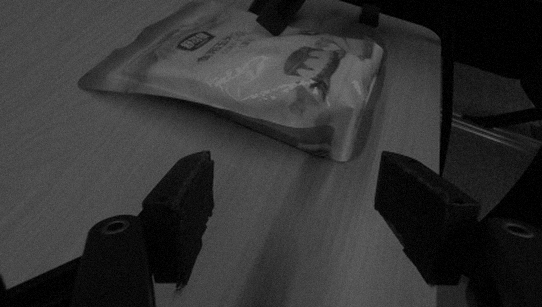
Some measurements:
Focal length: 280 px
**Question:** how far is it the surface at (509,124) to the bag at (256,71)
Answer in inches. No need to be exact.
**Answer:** About 53 inches.

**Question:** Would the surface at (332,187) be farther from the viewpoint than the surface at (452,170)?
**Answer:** nope

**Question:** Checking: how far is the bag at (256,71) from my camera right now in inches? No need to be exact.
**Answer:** It's 7 inches away.

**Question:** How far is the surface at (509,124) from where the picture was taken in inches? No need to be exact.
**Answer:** Approximately 44 inches.

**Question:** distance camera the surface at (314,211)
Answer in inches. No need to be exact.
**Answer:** Roughly 7 inches from the viewpoint.

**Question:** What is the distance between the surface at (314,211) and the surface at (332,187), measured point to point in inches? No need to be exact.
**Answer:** Approximately 1 inch.

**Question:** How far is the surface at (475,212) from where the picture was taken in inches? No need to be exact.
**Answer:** Around 3 inches.

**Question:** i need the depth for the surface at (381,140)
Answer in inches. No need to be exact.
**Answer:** That's 8 inches.

